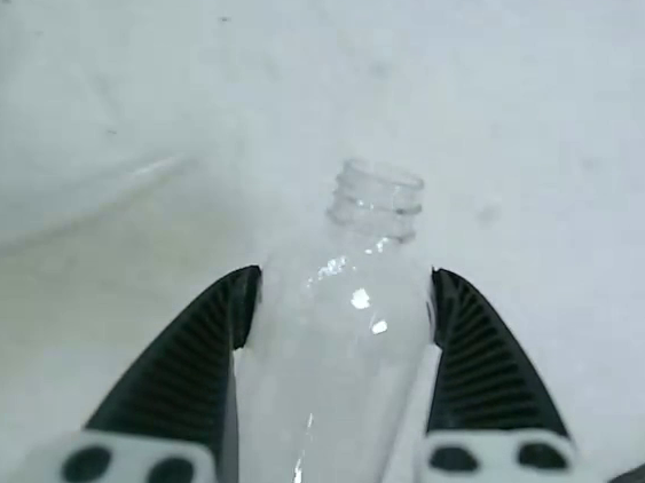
<question>camera-to-surface at (81, 15) minus camera-to-surface at (364, 325)? Answer in a sentence.</question>
<answer>The depth gap between the surface at (364, 325) and the farther surface at (81, 15) is 37 millimeters.</answer>
<question>What's the depth of the surface at (116, 267) in this frame? Answer in a sentence.</question>
<answer>Along the camera's viewing axis, the surface at (116, 267) is 191 millimeters out.</answer>
<question>Are the camera and the surface at (134, 353) more than 100 millimeters apart? (Y/N)</question>
<answer>Y.</answer>
<question>Let me know the depth of the surface at (2, 39). Answer in a sentence.</question>
<answer>Along the camera's viewing axis, the surface at (2, 39) is 178 millimeters out.</answer>
<question>What's the as-the-crow-flies distance from the surface at (214, 124) to the surface at (116, 267)? Answer in a sentence.</question>
<answer>The surface at (214, 124) and the surface at (116, 267) sit about 63 millimeters from each other.</answer>
